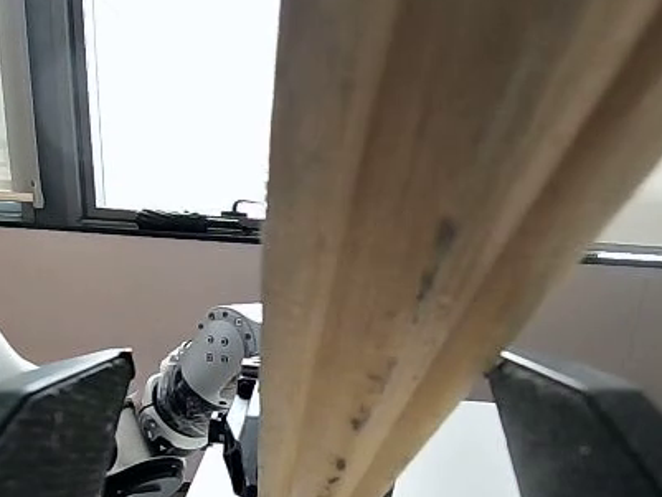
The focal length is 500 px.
does pixel (283, 494) sit closer to the lens than pixel (449, 240) does No.
pixel (515, 61) or pixel (548, 372) nearer to camera Pixel (515, 61).
Estimate how far from the lens pixel (446, 369) is. 8.7 centimetres.
